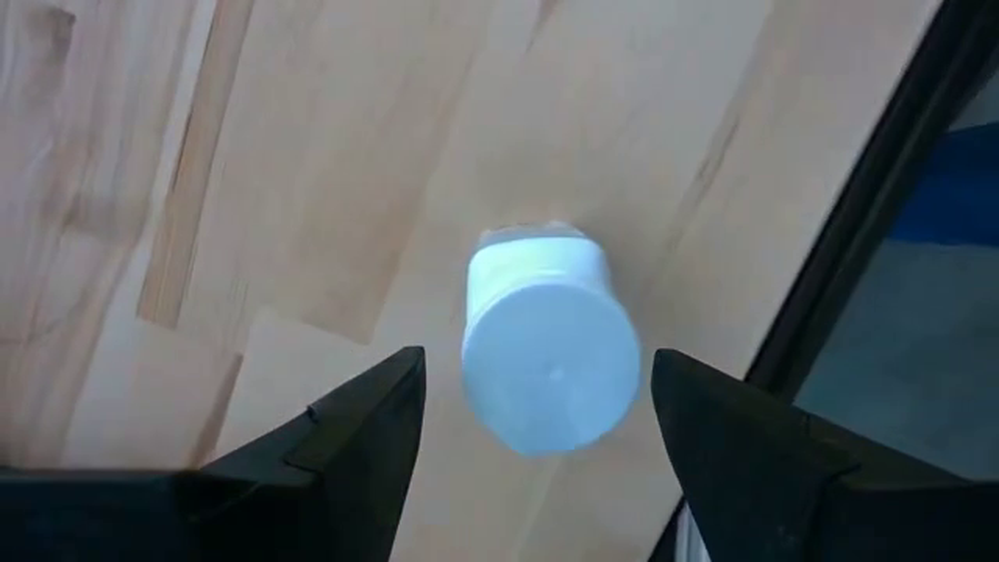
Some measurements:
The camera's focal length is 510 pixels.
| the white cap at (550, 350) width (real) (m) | 0.04 |
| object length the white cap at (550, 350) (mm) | 55 |
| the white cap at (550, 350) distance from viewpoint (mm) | 108 |
